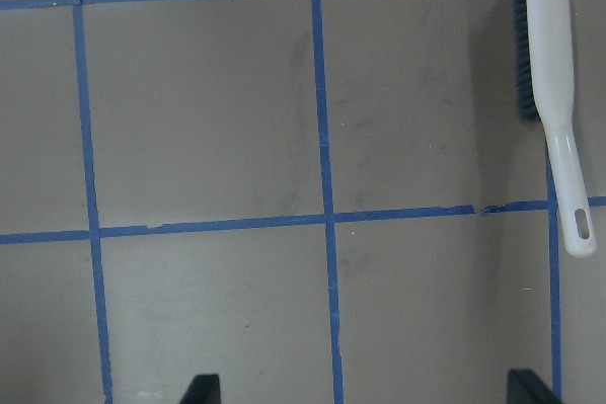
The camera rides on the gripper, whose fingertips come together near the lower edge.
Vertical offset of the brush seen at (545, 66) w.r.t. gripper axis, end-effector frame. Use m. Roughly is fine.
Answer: 0.17 up
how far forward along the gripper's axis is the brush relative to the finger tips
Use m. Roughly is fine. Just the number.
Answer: 0.29
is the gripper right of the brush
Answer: no
